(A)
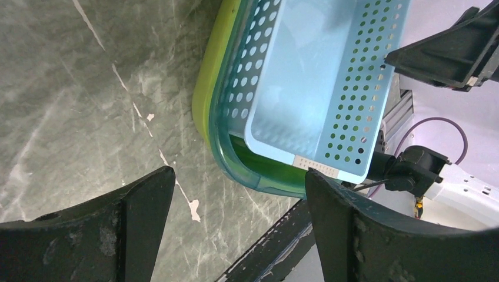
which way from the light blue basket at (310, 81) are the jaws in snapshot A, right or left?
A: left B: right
A: left

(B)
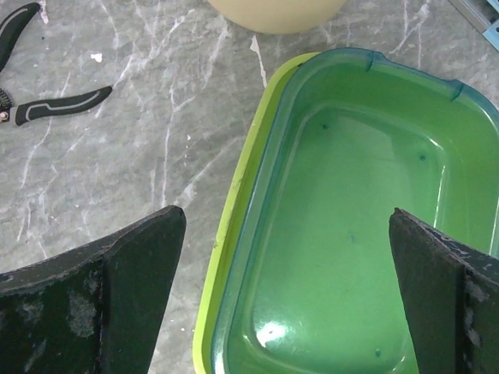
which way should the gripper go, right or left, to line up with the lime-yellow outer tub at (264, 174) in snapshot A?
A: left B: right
B: right

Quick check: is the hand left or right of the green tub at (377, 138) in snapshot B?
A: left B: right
A: left

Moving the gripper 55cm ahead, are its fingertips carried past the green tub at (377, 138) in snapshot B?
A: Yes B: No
A: Yes

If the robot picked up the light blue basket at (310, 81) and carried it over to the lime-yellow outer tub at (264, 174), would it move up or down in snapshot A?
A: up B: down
B: down

